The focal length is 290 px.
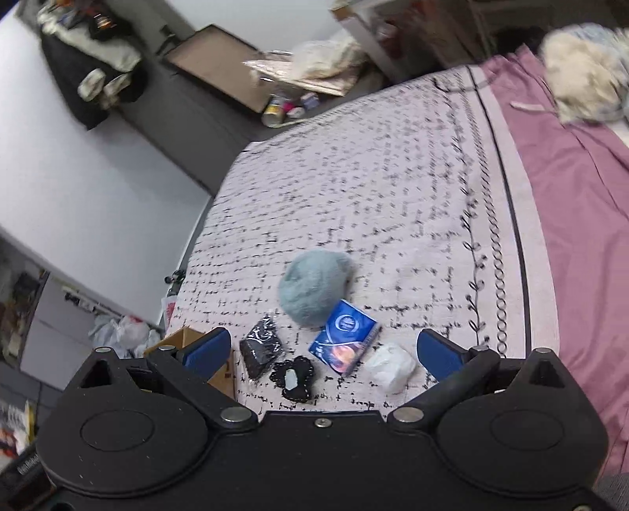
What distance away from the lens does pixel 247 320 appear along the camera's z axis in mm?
447

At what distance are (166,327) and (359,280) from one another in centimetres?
125.7

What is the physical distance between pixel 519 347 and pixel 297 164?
522 millimetres

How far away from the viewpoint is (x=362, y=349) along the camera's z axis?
300 millimetres

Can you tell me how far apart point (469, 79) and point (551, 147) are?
24.0 centimetres

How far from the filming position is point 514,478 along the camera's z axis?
0.03 meters

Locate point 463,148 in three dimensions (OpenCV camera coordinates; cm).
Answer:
(20.1, -15.9, 36.8)

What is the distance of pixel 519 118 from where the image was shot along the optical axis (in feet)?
1.13

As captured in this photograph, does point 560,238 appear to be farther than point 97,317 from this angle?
No

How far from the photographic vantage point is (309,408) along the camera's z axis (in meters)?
0.31

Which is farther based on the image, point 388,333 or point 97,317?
point 97,317

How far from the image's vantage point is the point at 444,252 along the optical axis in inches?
12.18

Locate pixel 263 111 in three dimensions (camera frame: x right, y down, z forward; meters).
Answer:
(-0.193, -0.485, 0.862)

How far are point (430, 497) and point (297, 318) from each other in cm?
30.1

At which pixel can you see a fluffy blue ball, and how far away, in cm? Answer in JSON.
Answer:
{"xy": [313, 289], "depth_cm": 31.5}

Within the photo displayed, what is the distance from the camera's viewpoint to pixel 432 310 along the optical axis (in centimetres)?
28.8

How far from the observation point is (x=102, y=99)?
923 millimetres

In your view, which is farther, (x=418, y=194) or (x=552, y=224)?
(x=418, y=194)
